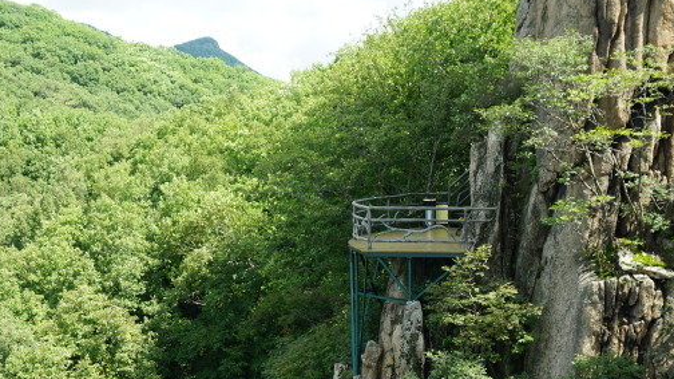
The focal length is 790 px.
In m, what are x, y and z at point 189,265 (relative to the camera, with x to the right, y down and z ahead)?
(-6.41, 3.30, 33.58)

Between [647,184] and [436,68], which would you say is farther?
[436,68]

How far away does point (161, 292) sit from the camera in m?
35.8

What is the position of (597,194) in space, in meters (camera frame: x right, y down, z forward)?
(4.74, 0.13, 15.17)

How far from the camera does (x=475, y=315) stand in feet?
50.8

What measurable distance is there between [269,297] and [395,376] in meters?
13.2

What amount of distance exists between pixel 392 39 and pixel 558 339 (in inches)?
694

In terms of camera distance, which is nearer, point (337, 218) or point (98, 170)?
point (337, 218)

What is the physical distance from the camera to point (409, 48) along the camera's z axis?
2626 centimetres

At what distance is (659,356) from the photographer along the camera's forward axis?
13514 mm

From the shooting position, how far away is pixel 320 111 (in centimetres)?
3234

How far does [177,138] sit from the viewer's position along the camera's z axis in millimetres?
55960

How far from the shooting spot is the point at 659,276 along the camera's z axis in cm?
1430

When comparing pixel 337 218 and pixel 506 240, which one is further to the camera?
pixel 337 218

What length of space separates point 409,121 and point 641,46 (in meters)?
9.81

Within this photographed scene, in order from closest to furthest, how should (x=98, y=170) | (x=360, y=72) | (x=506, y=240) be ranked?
(x=506, y=240) < (x=360, y=72) < (x=98, y=170)

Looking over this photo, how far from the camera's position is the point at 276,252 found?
86.3ft

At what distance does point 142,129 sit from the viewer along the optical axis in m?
69.2

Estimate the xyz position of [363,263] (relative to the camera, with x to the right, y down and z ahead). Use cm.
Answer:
(70, 209, 2244)

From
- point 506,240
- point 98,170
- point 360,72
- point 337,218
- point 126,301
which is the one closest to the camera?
point 506,240

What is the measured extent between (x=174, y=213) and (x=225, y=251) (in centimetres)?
731

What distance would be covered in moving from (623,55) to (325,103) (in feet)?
55.7

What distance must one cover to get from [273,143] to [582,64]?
22.4 m
